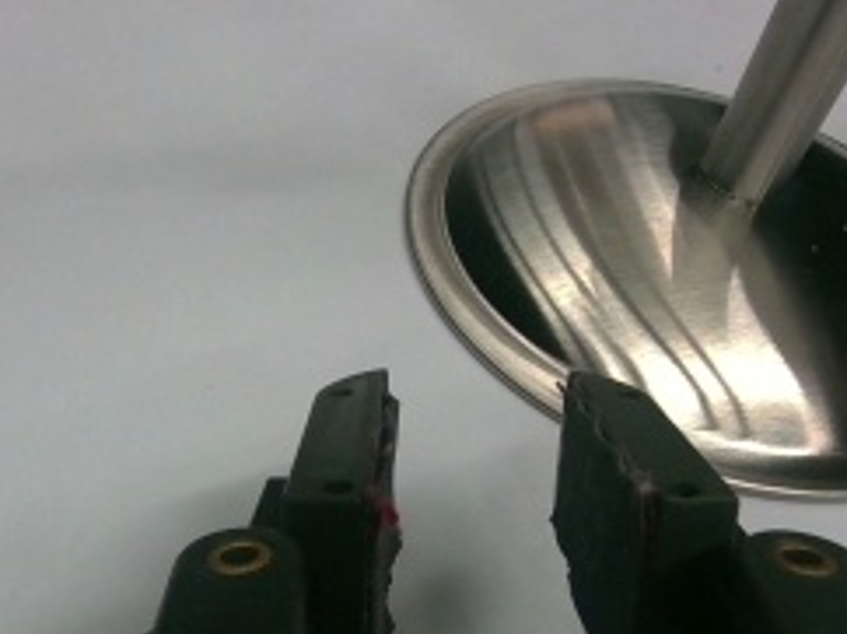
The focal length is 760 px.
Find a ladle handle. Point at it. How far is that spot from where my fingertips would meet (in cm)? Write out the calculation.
Where the fingertips would meet: at (473, 428), depth ≈ 11.2 cm
Ladle handle: at (820, 29), depth ≈ 14.2 cm
Forward = object depth - fingertip depth = 14.2 - 11.2 = 3.0 cm
Right of the fingertips ≈ 6.8 cm
Down from the fingertips ≈ -7.4 cm
Distance = sqrt(forward^2 + right^2 + down^2) = sqrt(3.0^2 + 6.8^2 + (-7.4)^2) = 10.5 cm
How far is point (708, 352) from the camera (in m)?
0.16
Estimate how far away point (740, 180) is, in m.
0.17
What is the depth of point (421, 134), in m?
0.21
